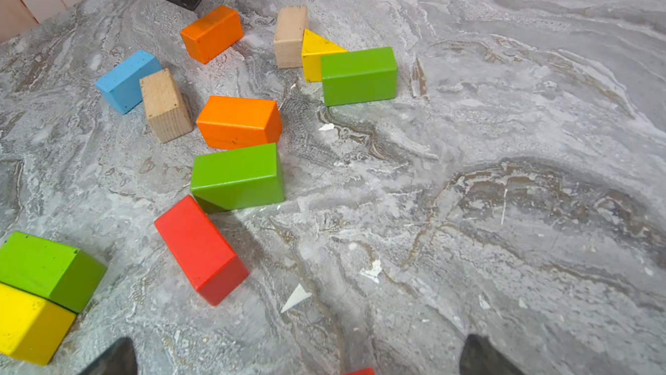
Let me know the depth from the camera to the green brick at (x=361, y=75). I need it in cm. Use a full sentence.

Along the camera's viewing axis, the green brick at (x=361, y=75) is 26.5 cm out.

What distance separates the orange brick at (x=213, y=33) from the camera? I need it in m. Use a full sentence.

Measured from the camera, the orange brick at (x=213, y=33) is 0.349 m away.

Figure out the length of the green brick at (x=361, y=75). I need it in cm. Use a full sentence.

The maximum extent of the green brick at (x=361, y=75) is roughly 6.0 cm.

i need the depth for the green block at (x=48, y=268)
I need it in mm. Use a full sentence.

The depth of the green block at (x=48, y=268) is 203 mm.

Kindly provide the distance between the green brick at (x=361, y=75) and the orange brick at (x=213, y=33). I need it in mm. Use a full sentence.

The distance from the green brick at (x=361, y=75) to the orange brick at (x=213, y=33) is 175 mm.

